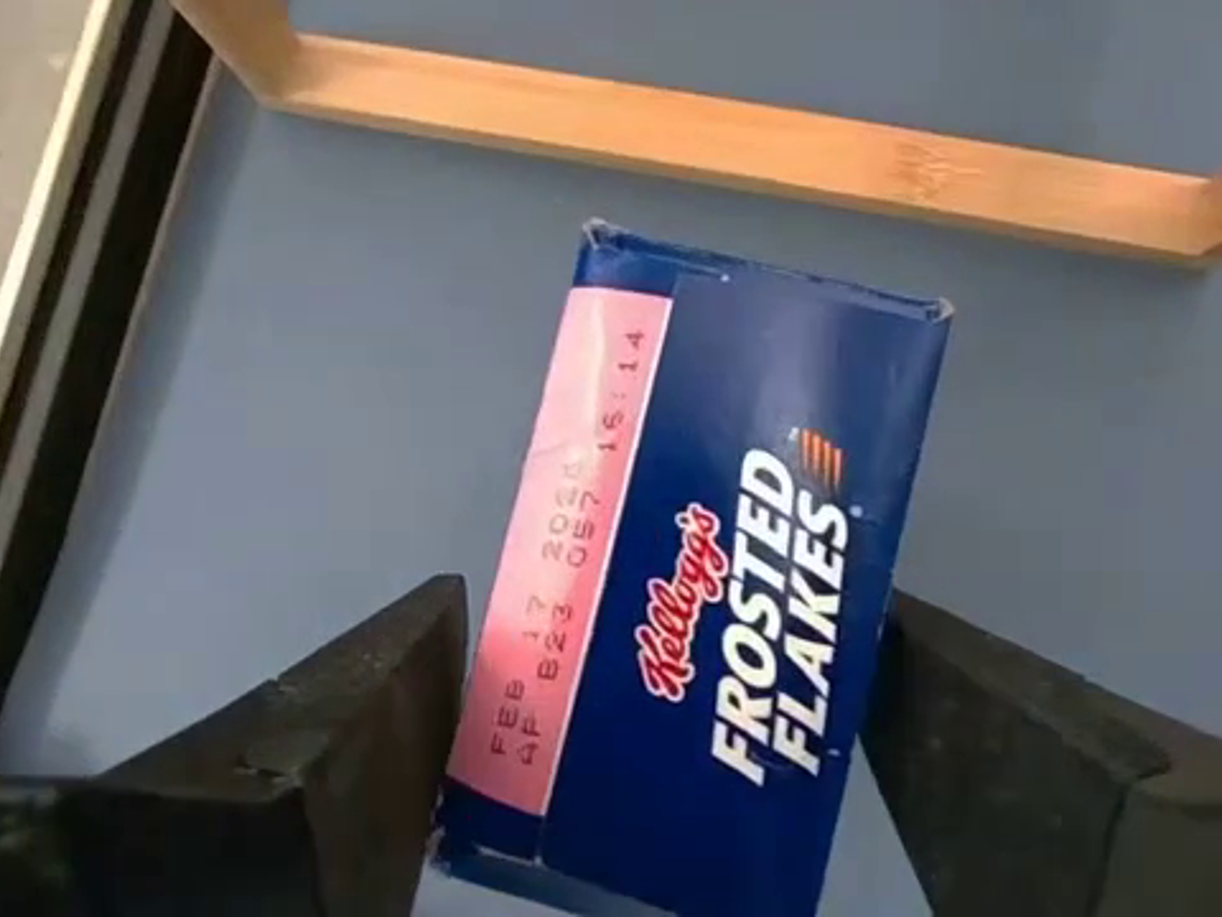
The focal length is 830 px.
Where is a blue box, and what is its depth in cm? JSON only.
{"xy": [701, 635], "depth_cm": 8.4}
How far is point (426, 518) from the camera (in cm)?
21.9
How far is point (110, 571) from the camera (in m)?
0.226
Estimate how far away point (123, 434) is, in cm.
22.8
